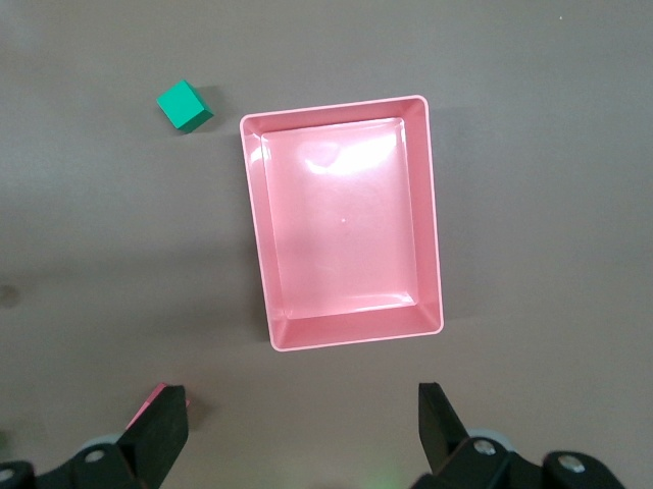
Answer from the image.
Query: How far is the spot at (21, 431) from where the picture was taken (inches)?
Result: approx. 27 inches
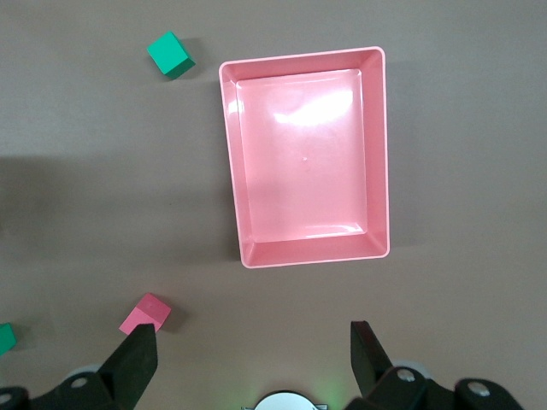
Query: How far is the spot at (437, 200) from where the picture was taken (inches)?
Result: approx. 24 inches
